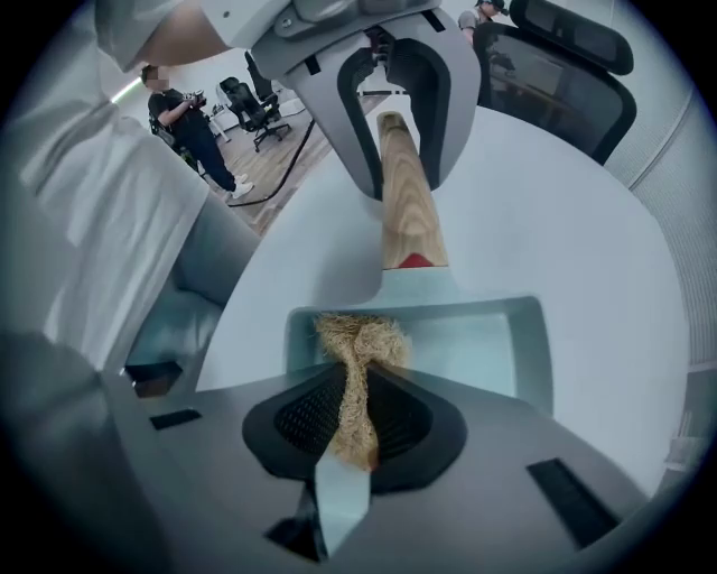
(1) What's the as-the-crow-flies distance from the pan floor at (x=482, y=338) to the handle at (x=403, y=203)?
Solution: I get 107 mm.
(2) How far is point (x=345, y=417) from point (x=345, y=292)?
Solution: Approximately 93 mm.
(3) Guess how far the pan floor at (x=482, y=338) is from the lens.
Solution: The camera is 103 mm from the pan floor at (x=482, y=338).
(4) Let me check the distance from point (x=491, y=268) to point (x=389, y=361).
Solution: roughly 113 mm
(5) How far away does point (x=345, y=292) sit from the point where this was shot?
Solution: It's 141 mm away.
